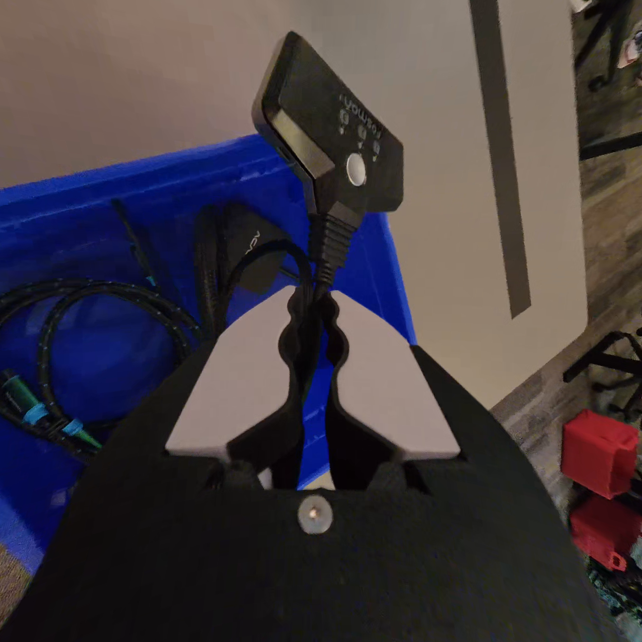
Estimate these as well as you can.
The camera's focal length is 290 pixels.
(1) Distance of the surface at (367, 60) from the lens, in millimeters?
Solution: About 271 millimeters from the camera.
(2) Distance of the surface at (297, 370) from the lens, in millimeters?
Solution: About 133 millimeters from the camera.
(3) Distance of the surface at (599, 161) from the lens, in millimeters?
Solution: About 1661 millimeters from the camera.
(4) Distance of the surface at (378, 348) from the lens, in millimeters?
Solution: About 92 millimeters from the camera.
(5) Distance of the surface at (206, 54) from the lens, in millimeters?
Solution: About 215 millimeters from the camera.
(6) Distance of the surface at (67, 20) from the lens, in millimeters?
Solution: About 179 millimeters from the camera.
